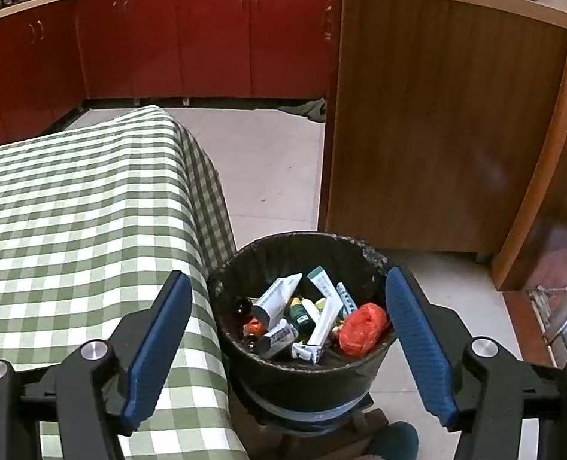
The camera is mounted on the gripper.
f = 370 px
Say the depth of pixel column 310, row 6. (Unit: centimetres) 152.0 centimetres.
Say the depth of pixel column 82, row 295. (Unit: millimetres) 250 millimetres.
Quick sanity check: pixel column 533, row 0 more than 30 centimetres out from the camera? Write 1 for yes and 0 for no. 1
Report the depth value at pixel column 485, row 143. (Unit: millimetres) 756 millimetres.
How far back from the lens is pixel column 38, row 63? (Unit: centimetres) 140.1 centimetres.
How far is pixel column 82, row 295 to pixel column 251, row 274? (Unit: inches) 10.0 inches.
